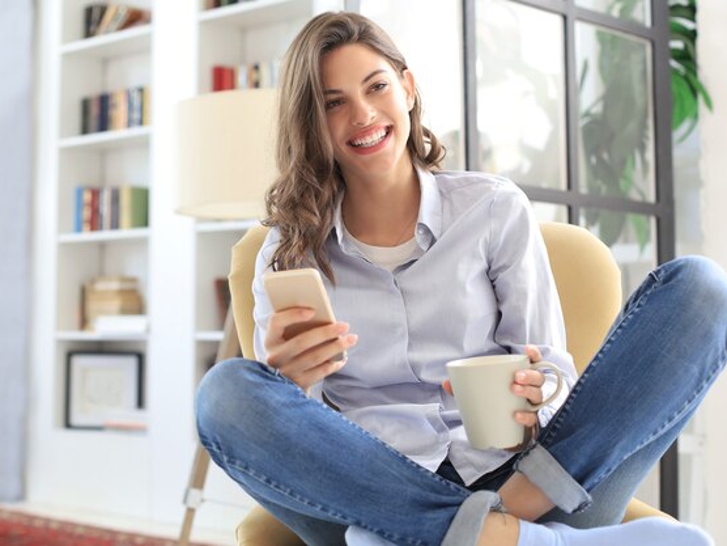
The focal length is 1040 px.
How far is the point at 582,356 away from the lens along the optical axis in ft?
5.63

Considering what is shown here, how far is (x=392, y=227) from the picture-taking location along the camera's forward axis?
1.70 m

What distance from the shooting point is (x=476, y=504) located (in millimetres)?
1272

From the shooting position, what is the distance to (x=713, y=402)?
290cm

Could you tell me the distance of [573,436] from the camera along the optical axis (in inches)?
51.5

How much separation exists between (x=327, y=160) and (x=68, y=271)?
2971 mm

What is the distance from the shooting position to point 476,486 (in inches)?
57.6

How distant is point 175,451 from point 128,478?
13.1 inches

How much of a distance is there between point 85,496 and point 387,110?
10.1 ft

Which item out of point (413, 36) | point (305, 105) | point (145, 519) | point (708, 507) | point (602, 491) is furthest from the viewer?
point (145, 519)

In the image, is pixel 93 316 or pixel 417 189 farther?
pixel 93 316

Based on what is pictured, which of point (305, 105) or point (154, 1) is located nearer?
point (305, 105)

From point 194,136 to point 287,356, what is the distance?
1.39 meters

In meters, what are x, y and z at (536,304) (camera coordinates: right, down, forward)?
(0.26, 0.05, 1.55)

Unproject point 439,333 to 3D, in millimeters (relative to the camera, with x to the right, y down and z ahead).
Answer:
(117, 92, 1580)

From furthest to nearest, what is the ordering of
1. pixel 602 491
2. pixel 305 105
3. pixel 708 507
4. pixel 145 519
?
pixel 145 519 > pixel 708 507 > pixel 305 105 > pixel 602 491

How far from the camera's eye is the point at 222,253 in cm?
390

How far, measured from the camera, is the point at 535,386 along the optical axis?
1.31 metres

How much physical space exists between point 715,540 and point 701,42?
1.41 m

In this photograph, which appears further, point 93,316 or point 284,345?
point 93,316

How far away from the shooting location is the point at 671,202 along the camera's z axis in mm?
2796

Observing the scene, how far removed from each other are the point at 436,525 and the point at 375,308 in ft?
1.31

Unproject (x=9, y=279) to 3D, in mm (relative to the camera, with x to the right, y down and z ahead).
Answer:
(-1504, 28, 4397)
